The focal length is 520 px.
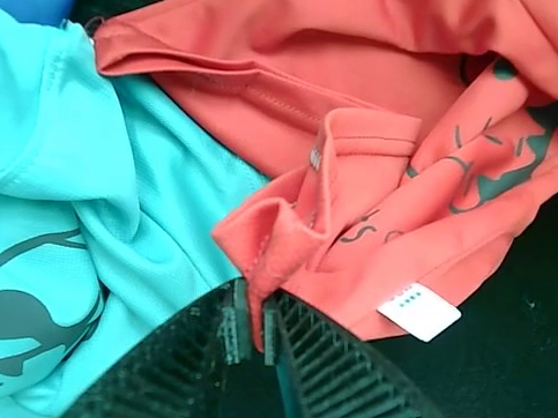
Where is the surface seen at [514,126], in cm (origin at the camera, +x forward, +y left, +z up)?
(22.4, -10.1, 3.5)

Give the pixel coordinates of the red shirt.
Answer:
(404, 186)

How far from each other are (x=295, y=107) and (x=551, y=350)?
18.2 cm

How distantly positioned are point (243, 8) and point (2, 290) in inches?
6.19

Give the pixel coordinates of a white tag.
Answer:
(418, 310)

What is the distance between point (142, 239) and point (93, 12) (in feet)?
0.33

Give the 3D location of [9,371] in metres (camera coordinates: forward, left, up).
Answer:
(0.238, 0.120, -0.073)

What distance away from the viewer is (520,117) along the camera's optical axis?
0.734 feet

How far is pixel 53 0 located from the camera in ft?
0.74

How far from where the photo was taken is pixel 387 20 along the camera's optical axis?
219 millimetres

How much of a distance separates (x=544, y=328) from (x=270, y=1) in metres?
0.21

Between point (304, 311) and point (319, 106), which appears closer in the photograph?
point (304, 311)

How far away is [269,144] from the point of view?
9.37 inches

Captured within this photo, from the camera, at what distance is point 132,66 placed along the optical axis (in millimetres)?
219

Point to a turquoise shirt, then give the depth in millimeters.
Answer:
(44, 186), 212 millimeters

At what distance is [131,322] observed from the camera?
25.3cm

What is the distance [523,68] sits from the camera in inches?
8.16

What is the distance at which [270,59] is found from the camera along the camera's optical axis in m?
0.23

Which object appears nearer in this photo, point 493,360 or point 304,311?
point 304,311
